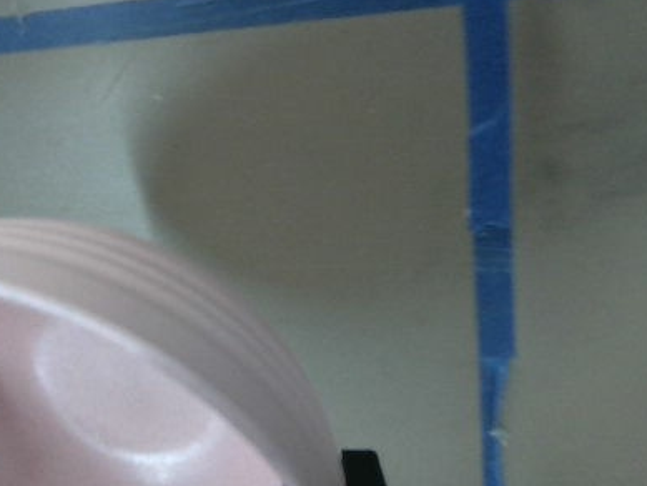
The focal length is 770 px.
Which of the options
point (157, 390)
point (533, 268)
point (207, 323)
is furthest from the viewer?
point (533, 268)

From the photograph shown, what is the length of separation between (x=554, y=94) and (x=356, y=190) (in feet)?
0.173

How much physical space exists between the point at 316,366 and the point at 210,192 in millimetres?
60

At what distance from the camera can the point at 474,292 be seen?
207mm

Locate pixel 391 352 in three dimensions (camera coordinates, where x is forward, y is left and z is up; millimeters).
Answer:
(219, -19, -31)

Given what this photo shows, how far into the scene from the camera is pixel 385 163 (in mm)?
196

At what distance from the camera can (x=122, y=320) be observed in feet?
0.374

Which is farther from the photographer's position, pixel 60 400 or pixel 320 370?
pixel 320 370

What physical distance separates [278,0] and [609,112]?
0.267ft

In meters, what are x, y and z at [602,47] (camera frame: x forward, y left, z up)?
(0.176, -0.062, 0.044)

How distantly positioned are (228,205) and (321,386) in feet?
0.200

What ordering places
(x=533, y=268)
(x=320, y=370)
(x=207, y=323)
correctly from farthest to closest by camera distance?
(x=320, y=370), (x=533, y=268), (x=207, y=323)

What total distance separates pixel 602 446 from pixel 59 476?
145 mm

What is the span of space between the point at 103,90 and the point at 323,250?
72mm

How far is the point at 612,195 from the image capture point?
0.623ft

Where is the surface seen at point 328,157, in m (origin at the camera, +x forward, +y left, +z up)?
(0.198, -0.001, 0.022)

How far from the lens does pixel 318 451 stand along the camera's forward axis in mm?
136

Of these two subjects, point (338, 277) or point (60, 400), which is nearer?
point (60, 400)

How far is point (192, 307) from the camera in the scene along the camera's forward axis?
4.98 inches

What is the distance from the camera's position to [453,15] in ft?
0.585

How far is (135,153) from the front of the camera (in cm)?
20.7

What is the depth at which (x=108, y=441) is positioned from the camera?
0.613 feet

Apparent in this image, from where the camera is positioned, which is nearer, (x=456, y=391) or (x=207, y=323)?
(x=207, y=323)
